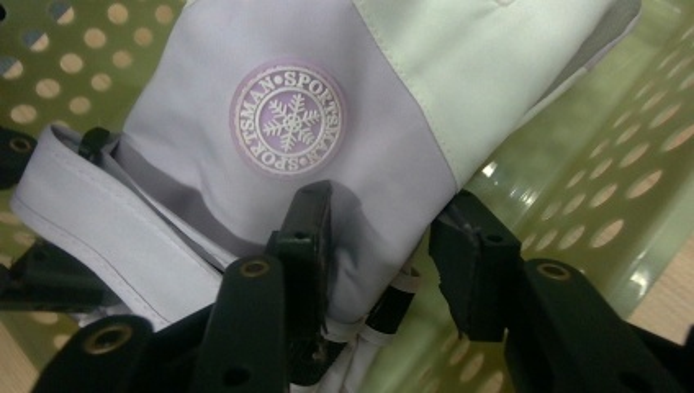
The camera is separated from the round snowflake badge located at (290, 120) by 3.5 inches.
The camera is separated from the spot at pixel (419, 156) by 3.5 inches.
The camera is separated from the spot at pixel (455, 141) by 3.5 inches.
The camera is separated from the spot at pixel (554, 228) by 4.1 inches.
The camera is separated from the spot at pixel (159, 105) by 3.5 inches.
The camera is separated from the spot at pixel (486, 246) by 2.8 inches.
